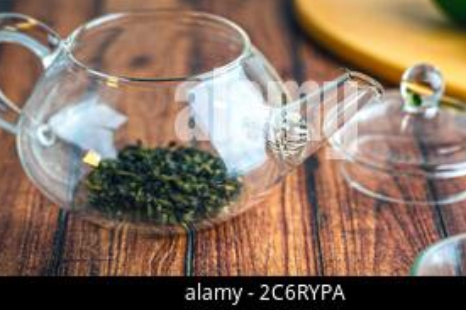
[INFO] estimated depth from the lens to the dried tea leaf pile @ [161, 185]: 25.9 in
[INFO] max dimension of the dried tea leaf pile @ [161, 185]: 2.2 in
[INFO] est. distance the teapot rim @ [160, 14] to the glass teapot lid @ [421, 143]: 4.8 in
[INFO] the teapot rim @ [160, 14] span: 2.7 in
